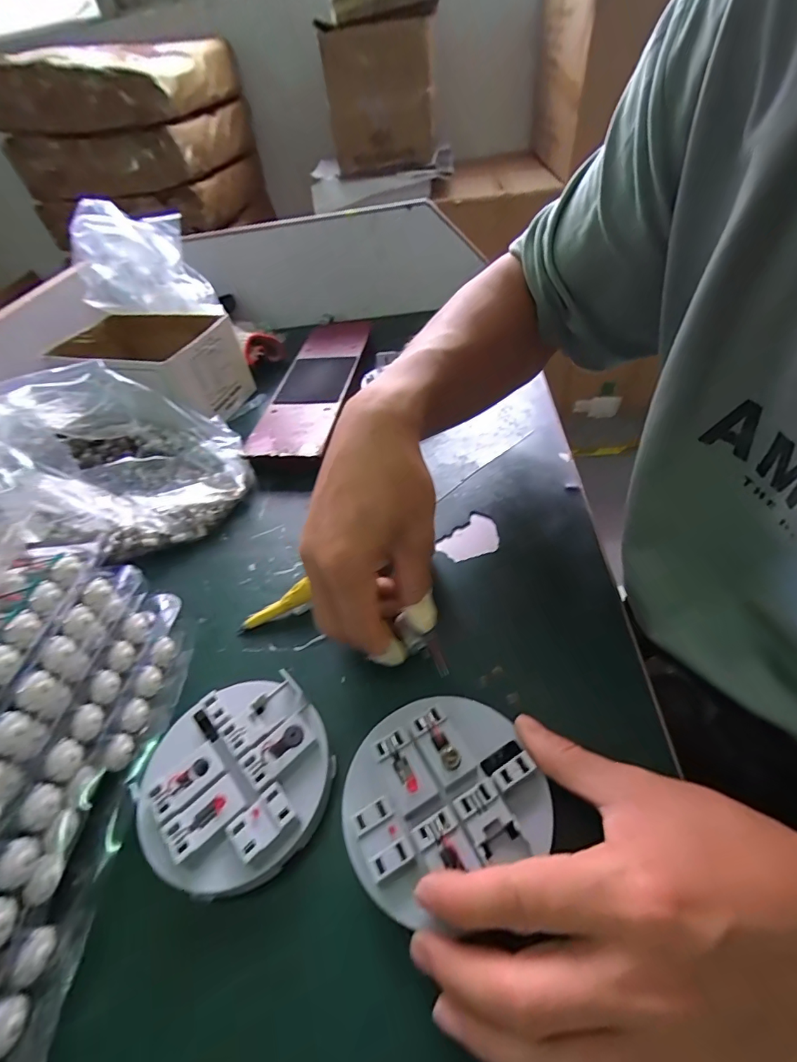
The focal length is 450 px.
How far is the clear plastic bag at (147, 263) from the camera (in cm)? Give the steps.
Edges: (84, 295), (217, 295)
Actual span ≈ 15.6 cm
Apparent span = 217 - 84 = 133 px
Depth = focal length * actual span / apparent span = 450 * 15.6 / 133 = 52.8 cm
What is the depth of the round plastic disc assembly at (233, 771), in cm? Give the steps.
Edges: (152, 871), (315, 708)
Actual span ≈ 12.9 cm
Apparent span = sqrt((315 - 152)^2 + (871 - 708)^2) = 231 px
Depth = focal length * actual span / apparent span = 450 * 12.9 / 231 = 25.1 cm
